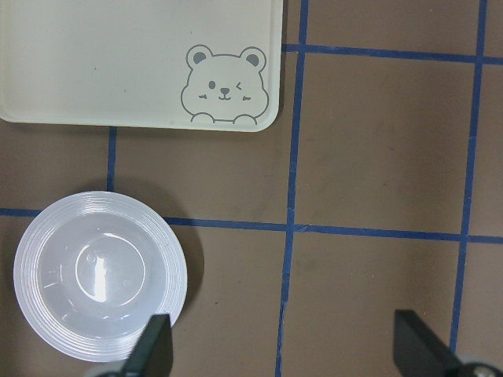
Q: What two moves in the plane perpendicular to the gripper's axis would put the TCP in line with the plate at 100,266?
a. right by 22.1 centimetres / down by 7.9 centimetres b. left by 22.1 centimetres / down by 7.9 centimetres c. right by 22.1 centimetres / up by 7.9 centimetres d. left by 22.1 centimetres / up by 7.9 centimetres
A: b
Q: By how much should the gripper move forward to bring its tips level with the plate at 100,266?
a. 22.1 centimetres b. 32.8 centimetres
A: b
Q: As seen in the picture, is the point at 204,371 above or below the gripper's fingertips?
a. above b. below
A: b
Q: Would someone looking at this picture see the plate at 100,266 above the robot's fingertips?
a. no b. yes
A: b
